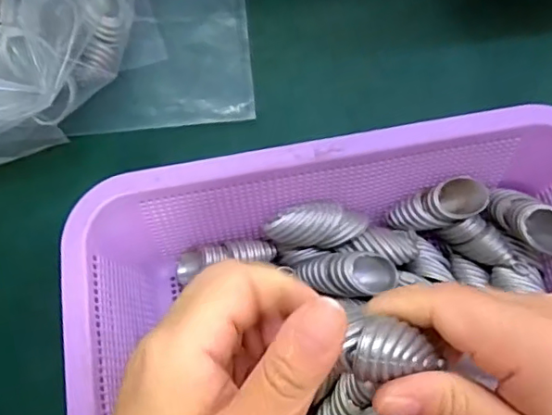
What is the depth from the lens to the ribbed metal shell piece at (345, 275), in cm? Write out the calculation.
Edge pixels: (295, 274), (398, 274)
True size across the line of sight ≈ 6.0 cm
Size in pixels = 398 - 295 = 103 px
Focal length ≈ 560 px
Depth = focal length * true size / size in pixels = 560 * 6.0 / 103 = 32.6 cm
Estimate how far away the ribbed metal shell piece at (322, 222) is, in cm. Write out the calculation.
Edge pixels: (263, 225), (369, 225)
True size across the line of sight ≈ 6.3 cm
Size in pixels = 369 - 263 = 106 px
Depth = focal length * true size / size in pixels = 560 * 6.3 / 106 = 33.3 cm
